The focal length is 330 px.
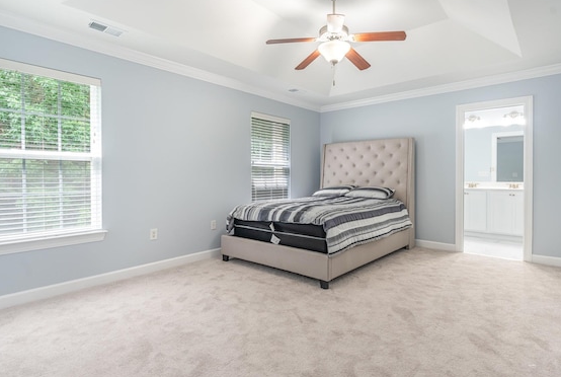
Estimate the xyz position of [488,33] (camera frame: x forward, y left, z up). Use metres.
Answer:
(3.20, -2.08, 1.54)

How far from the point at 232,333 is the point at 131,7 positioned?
2656mm

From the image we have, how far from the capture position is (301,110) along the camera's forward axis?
5492mm

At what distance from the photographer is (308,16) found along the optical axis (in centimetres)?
337

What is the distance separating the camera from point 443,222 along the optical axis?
178 inches

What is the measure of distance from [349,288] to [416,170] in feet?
8.22

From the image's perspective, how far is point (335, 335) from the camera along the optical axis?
216cm

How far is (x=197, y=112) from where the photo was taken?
400 centimetres

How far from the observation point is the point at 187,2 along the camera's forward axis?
2.87 metres

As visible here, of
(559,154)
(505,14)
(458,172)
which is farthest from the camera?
(458,172)

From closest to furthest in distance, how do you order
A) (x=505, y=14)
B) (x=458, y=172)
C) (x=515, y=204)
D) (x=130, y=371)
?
(x=130, y=371)
(x=505, y=14)
(x=458, y=172)
(x=515, y=204)

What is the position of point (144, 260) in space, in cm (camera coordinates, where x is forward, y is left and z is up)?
(354, 145, -77)

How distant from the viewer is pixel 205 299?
281 centimetres

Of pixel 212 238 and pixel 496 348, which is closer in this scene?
pixel 496 348

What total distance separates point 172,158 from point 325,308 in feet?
7.72

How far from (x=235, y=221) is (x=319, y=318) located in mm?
1858

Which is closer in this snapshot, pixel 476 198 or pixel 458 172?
pixel 458 172

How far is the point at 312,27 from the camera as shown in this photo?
3615 mm

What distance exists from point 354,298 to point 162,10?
2969mm

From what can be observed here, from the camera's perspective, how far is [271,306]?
2646 millimetres

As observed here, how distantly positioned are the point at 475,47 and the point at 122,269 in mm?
4404

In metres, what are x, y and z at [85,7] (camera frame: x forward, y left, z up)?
(2.57, 1.50, 1.39)

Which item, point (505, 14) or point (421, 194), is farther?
point (421, 194)
